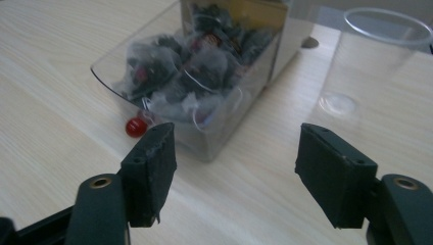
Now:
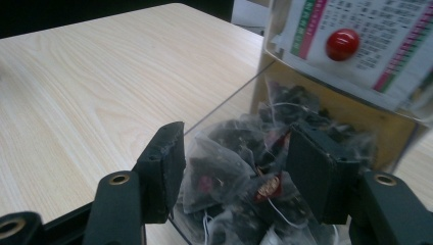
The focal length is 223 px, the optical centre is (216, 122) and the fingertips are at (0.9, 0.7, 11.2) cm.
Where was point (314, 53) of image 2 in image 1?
out of view
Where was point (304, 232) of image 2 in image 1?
[216, 94]
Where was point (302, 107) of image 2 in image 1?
[216, 19]
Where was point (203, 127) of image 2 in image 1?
[136, 40]
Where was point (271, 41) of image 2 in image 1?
out of view
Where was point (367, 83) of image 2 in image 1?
out of view
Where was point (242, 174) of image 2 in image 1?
[171, 70]
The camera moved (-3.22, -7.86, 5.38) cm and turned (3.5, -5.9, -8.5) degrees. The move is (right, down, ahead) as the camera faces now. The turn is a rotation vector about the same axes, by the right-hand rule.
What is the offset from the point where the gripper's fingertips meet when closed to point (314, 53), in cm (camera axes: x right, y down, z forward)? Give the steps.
In image 1: out of view, so can't triangulate
Depth by eye ≈ 14.4 cm
Right of the camera = (x - centre x) * depth / focal length = (314 - 216) * 14.4 / 223 = 6.3 cm
Down from the camera = (y - centre y) * depth / focal length = (53 - 122) * 14.4 / 223 = -4.5 cm
Offset = (right, down, depth) - fingertips = (6.3, -4.5, 14.4) - (0.9, 0.7, 11.2) = (5.4, -5.2, 3.2) cm
Is that point where the fingertips would close? no
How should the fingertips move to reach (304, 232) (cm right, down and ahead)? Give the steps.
In image 1: (216, 94)
Lens distortion: small
With the camera's turn undone = (216, 94) rotated by (-3.5, 5.9, 8.5) degrees = (242, 110)
Parallax in y = 110 - 232 = -122 px
Pixels from centre = 110 - 122 = -12 px
Depth = (focal length * move down - pixels from centre * move ahead) / parallax = (223 * (-7.86) - (-12) * 5.38) / (-122) = (-1752.78 - (-64.56)) / (-122) = -1688.22 / (-122) = 13.8 cm
Right of the camera = (x - centre x) * depth / focal length = (304 - 216) * 13.8 / 223 = 5.4 cm
Down from the camera = (y - centre y) * depth / focal length = (232 - 122) * 13.8 / 223 = 6.8 cm
Offset = (right, down, depth) - fingertips = (5.4, 6.8, 13.8) - (0.9, 0.7, 11.2) = (4.5, 6.1, 2.6) cm
Is that point where the fingertips would close? no
